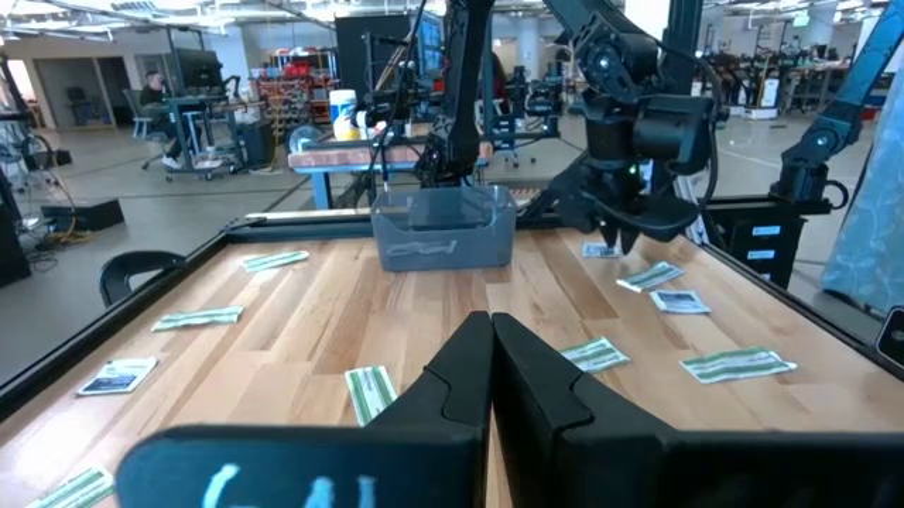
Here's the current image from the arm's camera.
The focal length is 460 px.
distance gripper fingertips→the green-printed strip located at [749, 352], in centimeters? A rough figure will do. Write numbers in words.
Forty-one centimetres.
